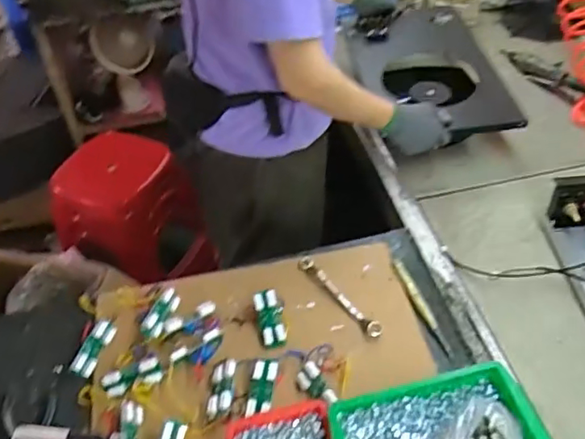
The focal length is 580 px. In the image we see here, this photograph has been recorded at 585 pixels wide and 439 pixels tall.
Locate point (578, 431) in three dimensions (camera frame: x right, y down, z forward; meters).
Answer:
(0.379, 0.281, 0.774)

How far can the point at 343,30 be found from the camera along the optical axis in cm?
143.6

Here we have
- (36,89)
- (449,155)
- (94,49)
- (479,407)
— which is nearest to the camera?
(479,407)

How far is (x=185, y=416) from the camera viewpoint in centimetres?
81.8

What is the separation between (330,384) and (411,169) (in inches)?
20.41

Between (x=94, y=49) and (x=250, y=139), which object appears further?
(x=94, y=49)

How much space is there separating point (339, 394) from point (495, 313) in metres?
0.292

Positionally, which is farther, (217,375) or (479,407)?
(217,375)

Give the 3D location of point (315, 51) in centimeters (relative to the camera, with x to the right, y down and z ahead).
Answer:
(3.8, -27.5, 95.3)

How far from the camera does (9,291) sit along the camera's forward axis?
1.368 m

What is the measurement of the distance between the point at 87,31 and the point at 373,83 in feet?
3.723

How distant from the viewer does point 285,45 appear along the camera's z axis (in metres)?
0.935

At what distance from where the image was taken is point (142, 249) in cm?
166.7

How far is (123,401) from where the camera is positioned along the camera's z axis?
81.8cm

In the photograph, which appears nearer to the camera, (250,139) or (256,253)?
(250,139)

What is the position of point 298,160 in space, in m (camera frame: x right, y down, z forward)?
(0.011, -0.117, 1.166)

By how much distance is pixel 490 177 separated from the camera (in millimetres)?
1148

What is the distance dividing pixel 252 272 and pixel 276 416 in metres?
0.289

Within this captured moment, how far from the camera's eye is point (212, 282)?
988 mm

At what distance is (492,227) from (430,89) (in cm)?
35.7

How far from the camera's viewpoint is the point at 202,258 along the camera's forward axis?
1.871m

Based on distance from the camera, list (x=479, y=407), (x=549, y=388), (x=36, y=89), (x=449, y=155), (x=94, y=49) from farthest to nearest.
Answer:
(x=36, y=89)
(x=94, y=49)
(x=449, y=155)
(x=549, y=388)
(x=479, y=407)

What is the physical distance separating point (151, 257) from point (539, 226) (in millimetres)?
1089
